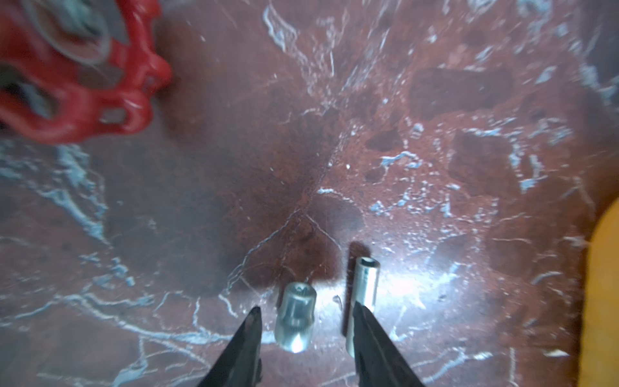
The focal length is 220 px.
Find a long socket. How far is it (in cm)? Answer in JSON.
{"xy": [366, 266], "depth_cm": 10.3}
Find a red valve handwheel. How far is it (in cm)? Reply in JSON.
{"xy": [145, 84], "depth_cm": 7.8}
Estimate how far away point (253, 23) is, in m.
0.092
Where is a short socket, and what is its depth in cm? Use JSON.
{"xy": [295, 312], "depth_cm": 9.7}
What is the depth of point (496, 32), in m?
0.101
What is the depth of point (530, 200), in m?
0.116
